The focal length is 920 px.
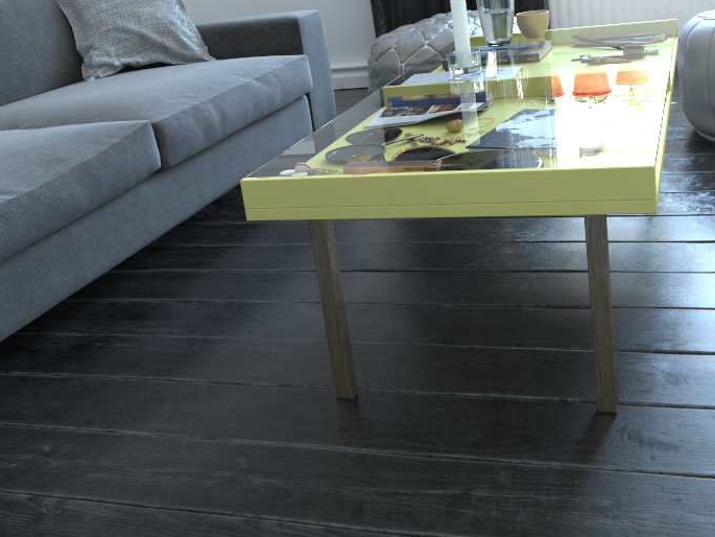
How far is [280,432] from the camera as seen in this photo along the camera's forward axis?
1.48m

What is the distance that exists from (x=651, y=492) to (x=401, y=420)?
403 millimetres

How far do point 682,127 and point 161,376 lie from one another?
6.26 feet

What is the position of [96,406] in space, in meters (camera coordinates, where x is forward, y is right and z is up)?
(1.65, -0.45, -0.24)

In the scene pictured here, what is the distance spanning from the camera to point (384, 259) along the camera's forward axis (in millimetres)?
2118

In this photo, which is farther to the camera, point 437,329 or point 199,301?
point 199,301

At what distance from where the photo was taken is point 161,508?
4.39 ft

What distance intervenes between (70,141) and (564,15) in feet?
8.52

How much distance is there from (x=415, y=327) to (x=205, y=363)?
15.8 inches

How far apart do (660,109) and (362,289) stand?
20.3 feet

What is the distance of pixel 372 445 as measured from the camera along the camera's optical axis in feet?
4.61

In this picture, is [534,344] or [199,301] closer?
[534,344]

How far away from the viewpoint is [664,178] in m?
2.42

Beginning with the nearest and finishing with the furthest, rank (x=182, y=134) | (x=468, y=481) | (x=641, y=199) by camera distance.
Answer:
(x=641, y=199) → (x=468, y=481) → (x=182, y=134)

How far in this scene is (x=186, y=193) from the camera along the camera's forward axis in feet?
7.73

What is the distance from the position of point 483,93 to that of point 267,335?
21.6 feet

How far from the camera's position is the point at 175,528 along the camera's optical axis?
4.21 feet

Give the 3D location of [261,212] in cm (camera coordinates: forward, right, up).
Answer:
(139, -15, 8)

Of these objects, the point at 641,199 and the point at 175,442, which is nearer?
the point at 641,199

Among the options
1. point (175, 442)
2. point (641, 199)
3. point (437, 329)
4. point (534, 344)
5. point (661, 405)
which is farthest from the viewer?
point (437, 329)

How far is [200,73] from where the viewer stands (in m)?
2.64

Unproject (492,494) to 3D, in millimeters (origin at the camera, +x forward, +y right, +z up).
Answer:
(1252, 179, -298)

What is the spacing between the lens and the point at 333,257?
1462 millimetres
